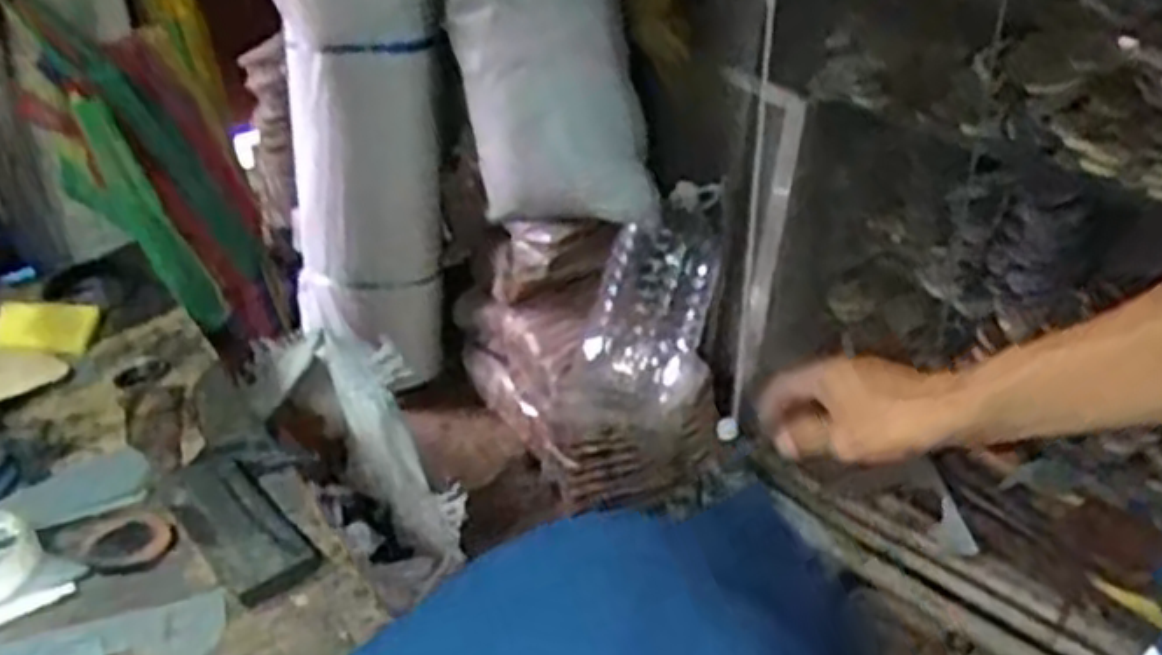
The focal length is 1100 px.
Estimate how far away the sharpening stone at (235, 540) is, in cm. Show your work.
Opposite edges: (182, 469), (289, 588)
Physical span ≈ 10.9 cm
Span in the image = √((289 - 182)² + (588 - 469)²) = 160 px
Depth = focal length · physical span / span in the image = 1100 · 10.9 / 160 = 74.9 cm
